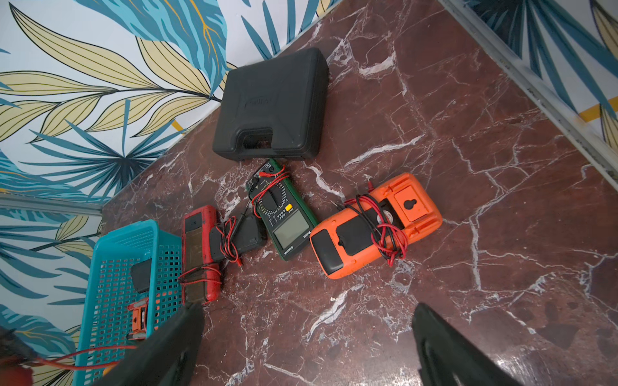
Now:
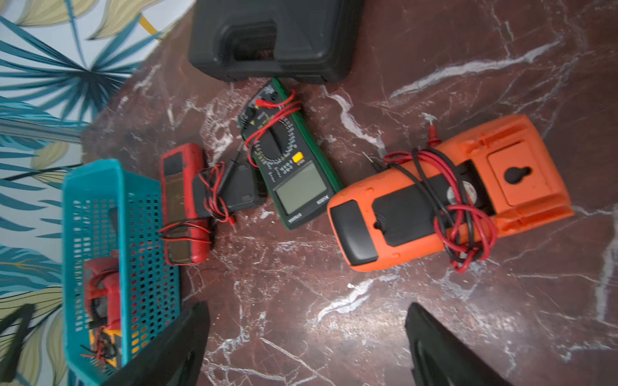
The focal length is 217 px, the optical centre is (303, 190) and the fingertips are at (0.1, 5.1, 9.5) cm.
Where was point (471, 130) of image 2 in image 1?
[385, 182]
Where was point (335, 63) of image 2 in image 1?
[309, 148]
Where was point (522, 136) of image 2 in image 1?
[409, 183]
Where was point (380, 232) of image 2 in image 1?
[342, 247]
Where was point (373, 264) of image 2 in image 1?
[341, 270]
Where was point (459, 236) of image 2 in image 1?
[387, 243]
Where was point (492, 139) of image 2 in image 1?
[394, 185]
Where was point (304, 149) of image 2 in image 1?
[292, 201]
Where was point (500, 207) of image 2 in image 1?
[405, 223]
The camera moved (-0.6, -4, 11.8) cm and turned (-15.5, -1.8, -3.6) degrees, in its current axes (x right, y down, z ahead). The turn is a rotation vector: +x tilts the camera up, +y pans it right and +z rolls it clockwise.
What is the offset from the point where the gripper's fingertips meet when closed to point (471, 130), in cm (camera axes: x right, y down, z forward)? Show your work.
In image 1: (385, 182)
Lens distortion: small
With the camera's turn undone = (385, 182) rotated by (15.5, 1.8, 3.6) degrees = (399, 126)
Disparity in x = 399 − 471 = -72 px
Pixels from centre = 399 − 303 = 96 px
Depth = (focal length × move right − pixels from centre × move ahead) ÷ disparity = (217 × (-0.6) − 96 × 11.8) ÷ (-72) = (-130.2 − 1132.8) ÷ (-72) = -1263 ÷ (-72) = 17.5 cm
Right of the camera ≈ 13.5 cm
Down from the camera ≈ -4.5 cm
Offset = (right, down, depth) − fingertips = (13.5, -4.5, 17.5) − (0.1, 5.1, 9.5) = (13.4, -9.6, 8.0) cm
Would closing now pinch that exact spot? no
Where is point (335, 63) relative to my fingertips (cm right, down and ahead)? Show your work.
In image 1: (309, 148)
Lens distortion: small, but non-square pixels can throw off triangulation
Estimated depth ≈ 22.6 cm
Right of the camera ≈ 3.4 cm
Down from the camera ≈ -12.3 cm
Offset = (right, down, depth) − fingertips = (3.4, -12.3, 22.6) − (0.1, 5.1, 9.5) = (3.3, -17.4, 13.1) cm
Would closing now pinch that exact spot? no
